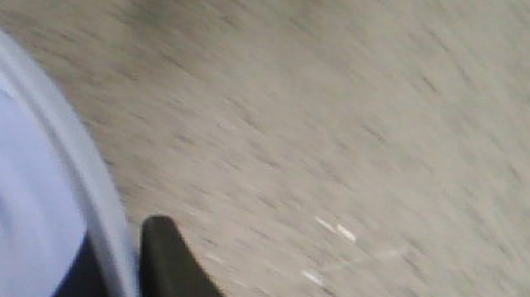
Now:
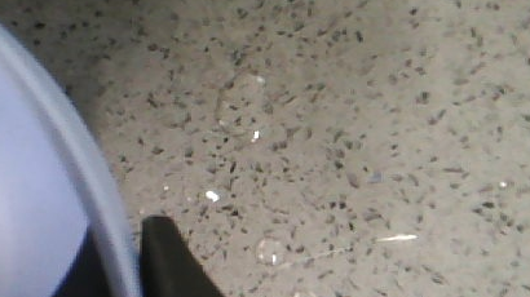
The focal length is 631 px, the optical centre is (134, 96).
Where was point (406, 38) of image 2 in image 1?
[458, 165]
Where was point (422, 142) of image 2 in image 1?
[469, 245]
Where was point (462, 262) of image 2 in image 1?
out of view
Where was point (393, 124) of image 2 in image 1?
[447, 230]
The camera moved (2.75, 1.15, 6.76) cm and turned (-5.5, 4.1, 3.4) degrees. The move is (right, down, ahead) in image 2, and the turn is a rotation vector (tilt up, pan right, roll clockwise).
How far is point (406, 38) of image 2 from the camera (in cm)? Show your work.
Match in image 1: (458, 165)
Lens distortion: small
Corrected for the turn = (458, 165) rotated by (5.5, -4.1, -3.4) degrees = (403, 86)
Disparity in y = 86 - 38 = 48 px
Pixels from centre = 86 - 96 = -10 px
Depth = (focal length × move down - pixels from centre × move ahead) / disparity = (631 × 1.15 - (-10) × 6.76) / 48 = (725.65 - (-67.6)) / 48 = 793.25 / 48 = 16.5 cm
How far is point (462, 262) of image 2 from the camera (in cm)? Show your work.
Match in image 1: out of view, so can't triangulate
Estimated depth ≈ 16.8 cm
